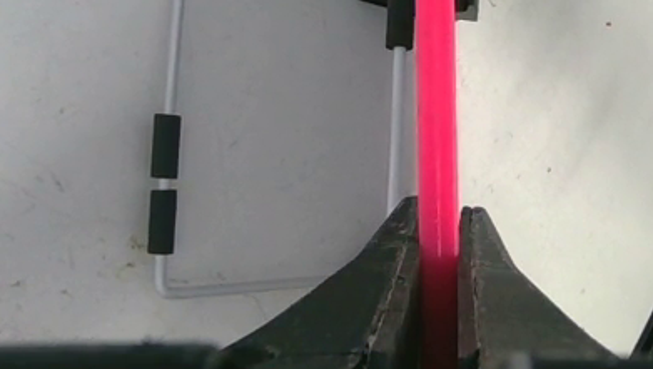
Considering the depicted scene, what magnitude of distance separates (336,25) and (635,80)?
0.304m

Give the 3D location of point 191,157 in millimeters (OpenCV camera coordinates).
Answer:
(-56, -12, 327)

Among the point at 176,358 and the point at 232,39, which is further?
the point at 232,39

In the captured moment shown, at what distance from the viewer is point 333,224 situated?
37.4 centimetres

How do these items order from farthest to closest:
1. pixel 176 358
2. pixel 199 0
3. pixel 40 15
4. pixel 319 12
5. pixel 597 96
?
pixel 597 96 > pixel 319 12 > pixel 199 0 > pixel 40 15 > pixel 176 358

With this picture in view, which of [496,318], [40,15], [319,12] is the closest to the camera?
[496,318]

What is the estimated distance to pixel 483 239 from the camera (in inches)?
4.61

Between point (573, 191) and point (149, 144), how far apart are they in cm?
31.2

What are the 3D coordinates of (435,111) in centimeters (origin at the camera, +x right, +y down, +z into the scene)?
(1.7, -1.2, 11.4)

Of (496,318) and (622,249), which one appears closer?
(496,318)

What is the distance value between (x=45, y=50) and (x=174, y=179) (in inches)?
2.73

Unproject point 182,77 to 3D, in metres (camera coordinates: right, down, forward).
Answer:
(-0.059, -0.046, 0.323)

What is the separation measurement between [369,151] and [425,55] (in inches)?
10.72

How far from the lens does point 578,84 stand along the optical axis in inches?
19.74

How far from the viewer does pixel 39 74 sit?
0.952ft

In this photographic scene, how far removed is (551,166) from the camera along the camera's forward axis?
48.6 cm

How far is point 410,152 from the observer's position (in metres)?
0.403

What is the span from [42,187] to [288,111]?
0.365ft

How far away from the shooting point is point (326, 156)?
0.369 meters

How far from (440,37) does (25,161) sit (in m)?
0.217

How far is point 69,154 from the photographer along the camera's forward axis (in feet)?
0.979

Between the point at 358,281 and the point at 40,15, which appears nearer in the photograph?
the point at 358,281

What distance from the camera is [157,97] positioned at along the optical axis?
317mm
